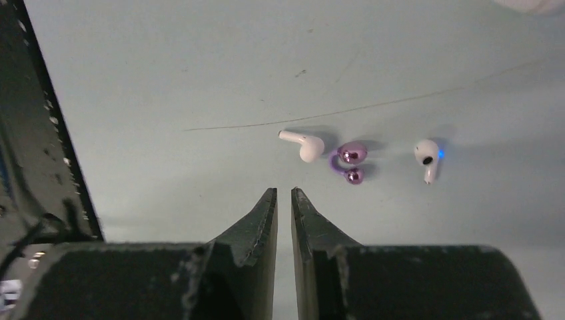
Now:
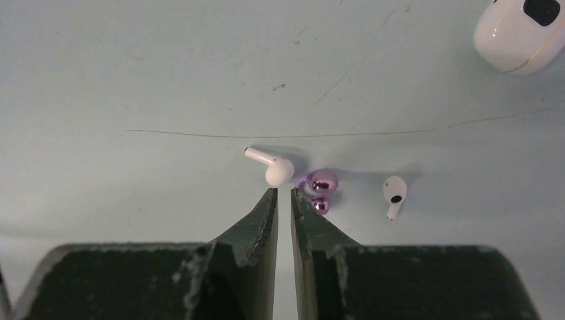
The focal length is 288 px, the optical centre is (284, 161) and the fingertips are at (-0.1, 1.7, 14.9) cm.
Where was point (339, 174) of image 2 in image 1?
[368, 144]
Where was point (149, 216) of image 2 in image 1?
[210, 201]
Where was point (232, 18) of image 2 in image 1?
[252, 22]
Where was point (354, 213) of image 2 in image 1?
[390, 180]
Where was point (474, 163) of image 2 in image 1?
[512, 114]
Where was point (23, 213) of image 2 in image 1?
[119, 207]
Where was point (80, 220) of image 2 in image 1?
[158, 209]
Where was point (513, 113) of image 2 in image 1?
[549, 55]
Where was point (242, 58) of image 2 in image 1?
[266, 54]
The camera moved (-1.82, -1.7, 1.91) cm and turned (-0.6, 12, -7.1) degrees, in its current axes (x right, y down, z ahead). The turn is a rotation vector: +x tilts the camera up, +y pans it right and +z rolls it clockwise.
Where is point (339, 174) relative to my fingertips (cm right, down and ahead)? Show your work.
In image 1: (368, 144)
Lens distortion: small
With the camera's turn undone = (368, 144) rotated by (0.6, -12, 7.1) degrees = (307, 148)
Parallax in x = 307 - 339 = -32 px
Pixels from centre = 307 - 284 = 23 px
Depth = (focal length * move right - pixels from centre * move ahead) / parallax = (288 * (-1.82) - 23 * 1.91) / (-32) = (-524.16 - 43.93) / (-32) = -568.09 / (-32) = 17.8 cm
Right of the camera = (x - centre x) * depth / focal length = (339 - 284) * 17.8 / 288 = 3.4 cm
Down from the camera = (y - centre y) * depth / focal length = (174 - 161) * 17.8 / 288 = 0.8 cm
From the fingertips = (right, down, depth) - fingertips = (3.4, 0.8, 17.8) - (-0.1, 1.7, 14.9) = (3.5, -0.9, 2.9) cm
Is that point where the fingertips would close? no
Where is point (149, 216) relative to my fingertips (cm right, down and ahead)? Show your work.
In image 1: (210, 201)
Lens distortion: small
With the camera's turn undone = (210, 201) rotated by (0.6, -12, 7.1) degrees = (137, 187)
Parallax in y = 187 - 216 = -29 px
Pixels from centre = 187 - 161 = 26 px
Depth = (focal length * move down - pixels from centre * move ahead) / parallax = (288 * (-1.7) - 26 * 1.91) / (-29) = (-489.6 - 49.66) / (-29) = -539.26 / (-29) = 18.6 cm
Right of the camera = (x - centre x) * depth / focal length = (149 - 284) * 18.6 / 288 = -8.7 cm
Down from the camera = (y - centre y) * depth / focal length = (216 - 161) * 18.6 / 288 = 3.6 cm
From the fingertips = (right, down, depth) - fingertips = (-8.7, 3.6, 18.6) - (-0.1, 1.7, 14.9) = (-8.6, 1.9, 3.7) cm
Is that point where the fingertips would close? no
